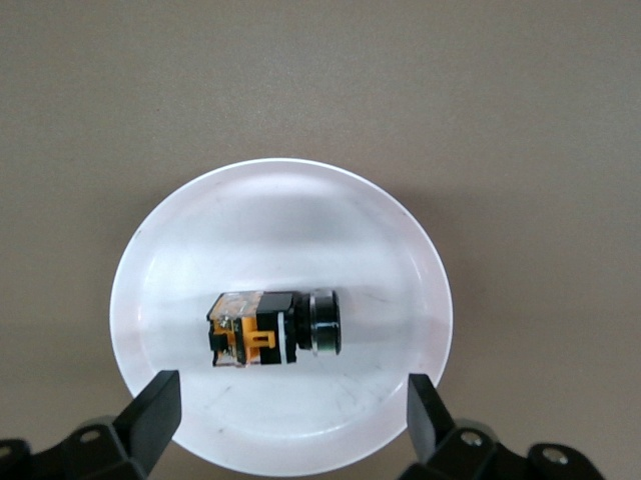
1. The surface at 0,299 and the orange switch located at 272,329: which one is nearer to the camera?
The orange switch located at 272,329.
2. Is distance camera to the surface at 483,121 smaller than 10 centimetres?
No.
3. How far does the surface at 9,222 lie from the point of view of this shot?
21.3 centimetres.
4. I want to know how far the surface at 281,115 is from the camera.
20.6 centimetres.
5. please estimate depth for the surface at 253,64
20.1 centimetres.
